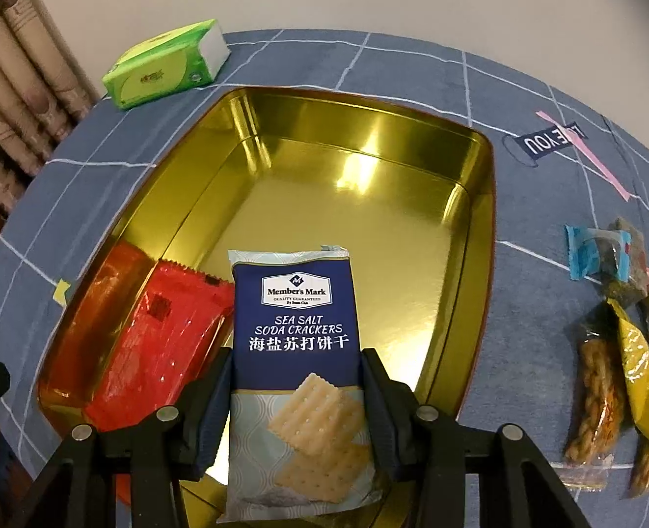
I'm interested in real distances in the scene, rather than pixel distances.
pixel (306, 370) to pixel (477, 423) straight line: 0.10 m.
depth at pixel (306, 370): 0.11 m.
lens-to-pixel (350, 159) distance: 0.20 m.
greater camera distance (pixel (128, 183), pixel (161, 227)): Pixel (128, 183).
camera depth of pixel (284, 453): 0.09 m.
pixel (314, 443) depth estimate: 0.09 m.
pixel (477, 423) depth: 0.12 m.
